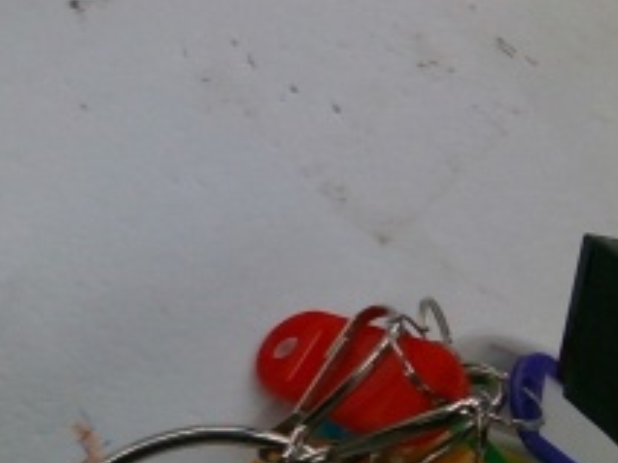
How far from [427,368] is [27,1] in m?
0.160

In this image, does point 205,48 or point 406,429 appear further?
point 205,48

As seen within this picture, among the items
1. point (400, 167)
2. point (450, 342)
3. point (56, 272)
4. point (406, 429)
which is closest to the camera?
point (406, 429)

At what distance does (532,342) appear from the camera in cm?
17.0

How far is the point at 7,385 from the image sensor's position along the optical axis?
12.6 cm

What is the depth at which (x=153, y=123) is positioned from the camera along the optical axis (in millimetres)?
174

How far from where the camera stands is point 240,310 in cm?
15.2

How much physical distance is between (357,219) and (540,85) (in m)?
0.095

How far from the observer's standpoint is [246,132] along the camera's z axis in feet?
0.599

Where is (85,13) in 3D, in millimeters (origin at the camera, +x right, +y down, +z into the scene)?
(-71, -70, 192)

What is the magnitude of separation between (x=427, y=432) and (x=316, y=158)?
0.087 m

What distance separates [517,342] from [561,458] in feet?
0.095

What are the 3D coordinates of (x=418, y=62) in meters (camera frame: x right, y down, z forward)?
(0.035, -0.056, 0.219)

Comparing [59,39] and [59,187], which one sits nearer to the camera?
[59,187]

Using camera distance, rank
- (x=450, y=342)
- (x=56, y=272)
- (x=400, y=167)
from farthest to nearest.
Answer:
(x=400, y=167)
(x=450, y=342)
(x=56, y=272)

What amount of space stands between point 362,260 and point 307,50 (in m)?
0.078

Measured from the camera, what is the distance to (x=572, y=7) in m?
0.260

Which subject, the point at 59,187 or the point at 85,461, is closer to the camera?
the point at 85,461

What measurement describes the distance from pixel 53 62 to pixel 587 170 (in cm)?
16.5

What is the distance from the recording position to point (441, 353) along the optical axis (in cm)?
13.5

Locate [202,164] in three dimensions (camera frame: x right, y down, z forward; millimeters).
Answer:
(-30, -18, 172)

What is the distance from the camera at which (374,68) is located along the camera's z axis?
0.212m

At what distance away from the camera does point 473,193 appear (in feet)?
0.632
